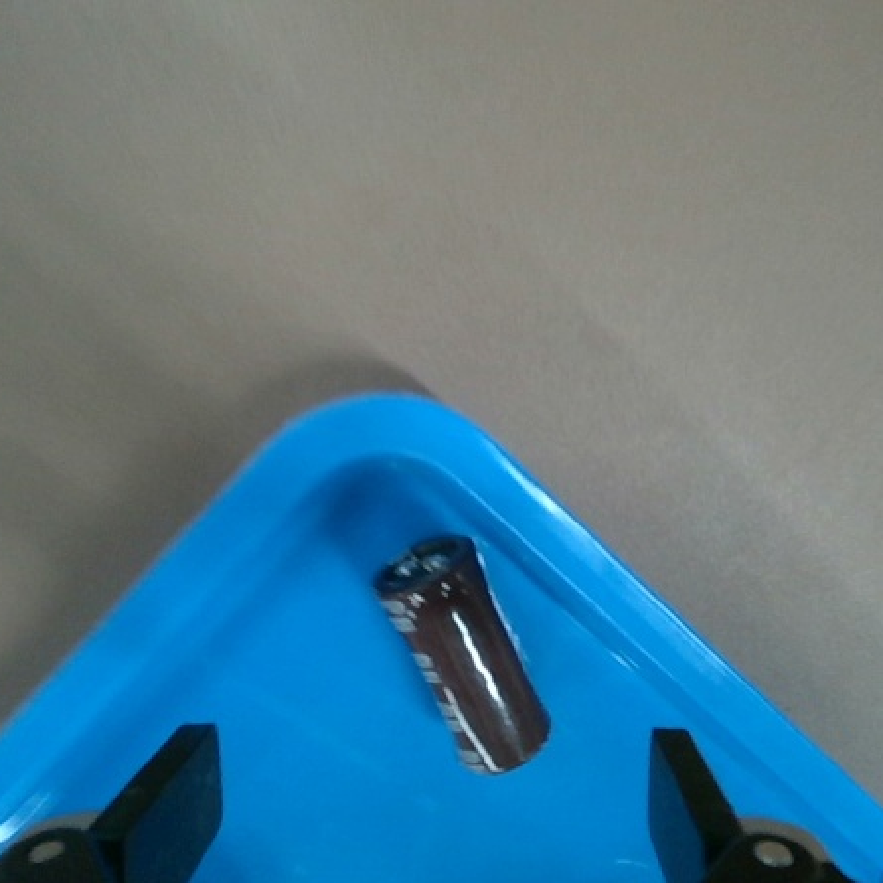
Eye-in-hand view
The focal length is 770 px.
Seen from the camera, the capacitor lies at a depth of 20 cm.
